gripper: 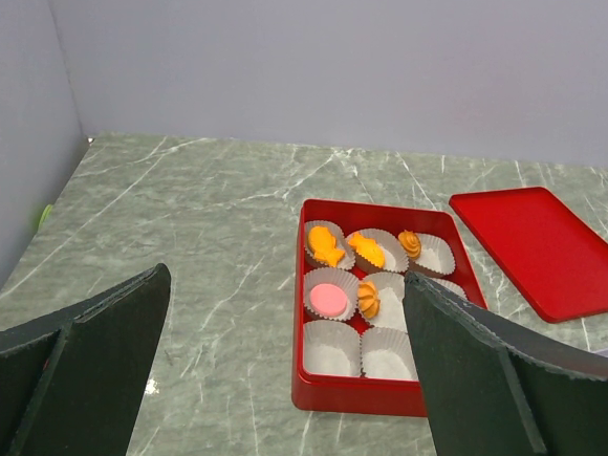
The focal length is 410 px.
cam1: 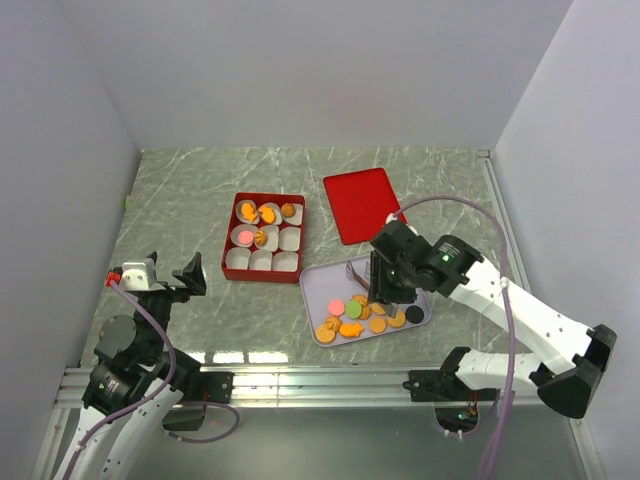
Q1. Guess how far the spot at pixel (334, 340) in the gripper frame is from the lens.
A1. 44.0 cm

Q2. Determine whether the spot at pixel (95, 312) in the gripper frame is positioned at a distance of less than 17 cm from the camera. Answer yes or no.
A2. Yes

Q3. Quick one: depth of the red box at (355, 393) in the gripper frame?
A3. 36.4 cm

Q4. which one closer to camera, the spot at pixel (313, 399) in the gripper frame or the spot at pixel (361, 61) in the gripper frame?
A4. The spot at pixel (313, 399) in the gripper frame

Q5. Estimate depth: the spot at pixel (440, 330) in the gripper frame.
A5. 11.2 cm

